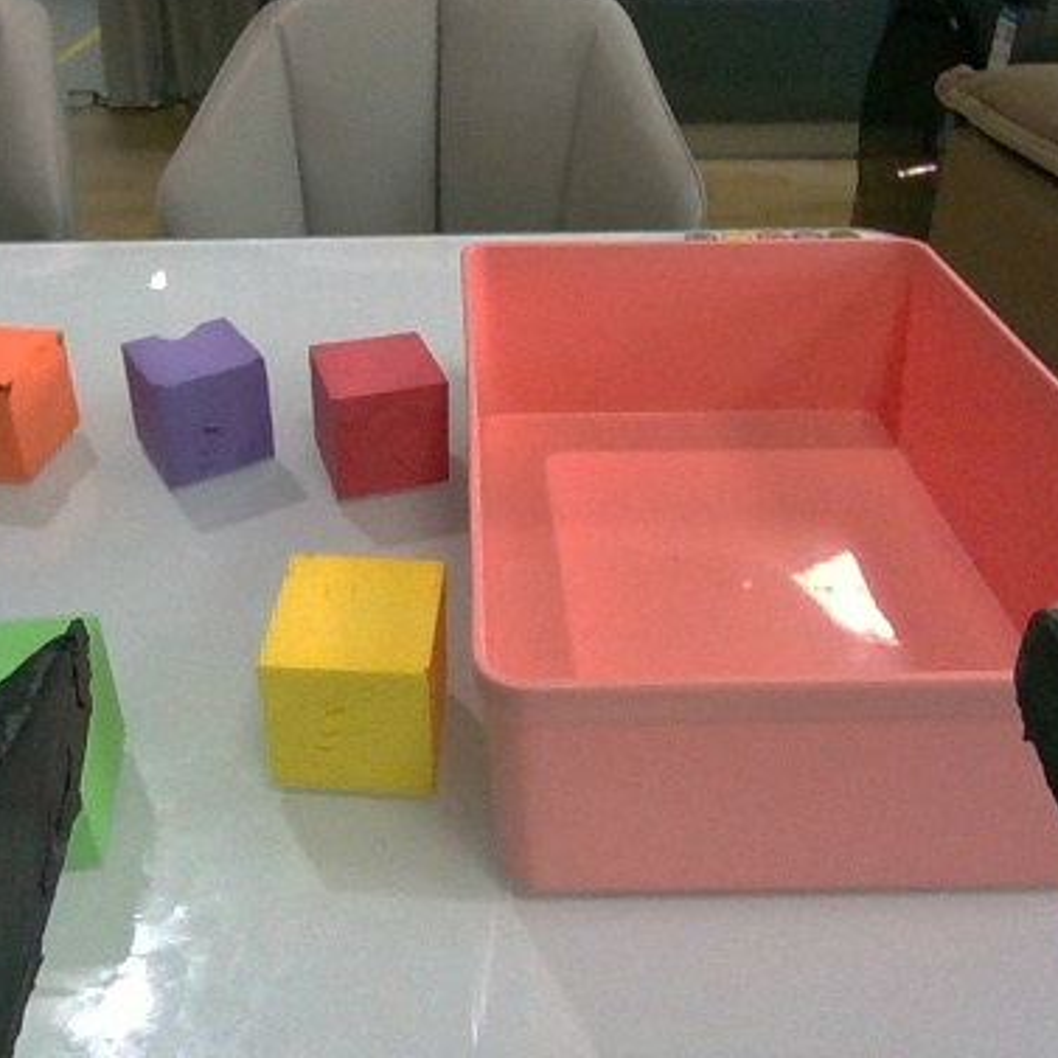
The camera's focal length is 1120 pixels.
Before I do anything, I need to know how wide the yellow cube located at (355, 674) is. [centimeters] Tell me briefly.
To fit around the yellow cube located at (355, 674), the fingers should spread 6.4 cm.
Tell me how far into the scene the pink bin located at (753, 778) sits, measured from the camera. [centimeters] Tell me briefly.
The pink bin located at (753, 778) lies at roughly 33.3 cm from the camera.
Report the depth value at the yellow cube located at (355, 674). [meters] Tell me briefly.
The depth of the yellow cube located at (355, 674) is 0.378 m.
